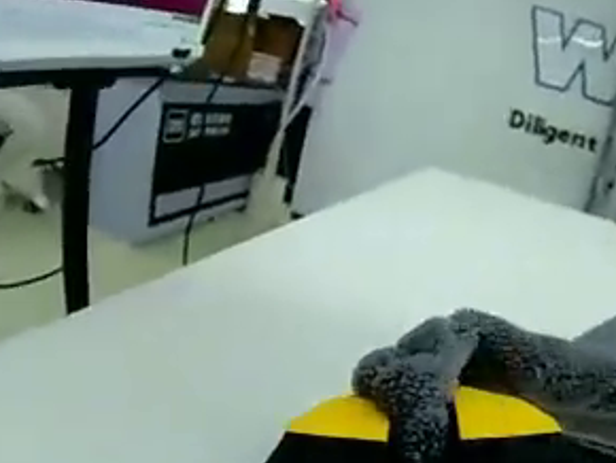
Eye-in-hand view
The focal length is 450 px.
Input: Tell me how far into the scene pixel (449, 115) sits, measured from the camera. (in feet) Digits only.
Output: 7.9
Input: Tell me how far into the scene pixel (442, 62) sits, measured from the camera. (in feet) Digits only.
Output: 7.7
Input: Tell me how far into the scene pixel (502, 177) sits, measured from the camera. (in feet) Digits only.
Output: 7.8
